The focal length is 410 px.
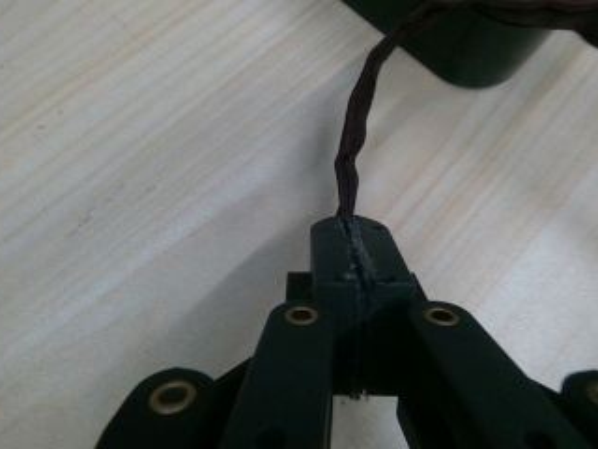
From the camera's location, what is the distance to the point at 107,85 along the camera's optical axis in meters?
0.128

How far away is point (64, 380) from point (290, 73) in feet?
0.358

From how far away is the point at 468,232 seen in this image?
120mm

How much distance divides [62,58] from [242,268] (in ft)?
0.292

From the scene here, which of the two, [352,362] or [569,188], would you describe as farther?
[569,188]

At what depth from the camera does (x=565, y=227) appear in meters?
0.121

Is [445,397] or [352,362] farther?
[352,362]

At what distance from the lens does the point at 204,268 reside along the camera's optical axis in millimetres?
114

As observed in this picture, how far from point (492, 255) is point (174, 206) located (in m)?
0.094

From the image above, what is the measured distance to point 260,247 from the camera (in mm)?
116

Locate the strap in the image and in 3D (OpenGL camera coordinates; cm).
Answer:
(354, 148), at (1.6, 2.2, -11.9)

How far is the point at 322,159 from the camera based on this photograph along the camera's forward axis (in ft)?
0.406

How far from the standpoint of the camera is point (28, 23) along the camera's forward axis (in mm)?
133

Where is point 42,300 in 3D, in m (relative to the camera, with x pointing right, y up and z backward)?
(-0.069, -0.020, -0.111)

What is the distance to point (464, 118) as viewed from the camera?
12.9 centimetres

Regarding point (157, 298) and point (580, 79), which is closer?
point (157, 298)

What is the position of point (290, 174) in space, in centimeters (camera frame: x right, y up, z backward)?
(-0.2, 1.5, -12.2)

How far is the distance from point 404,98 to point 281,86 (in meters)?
0.040
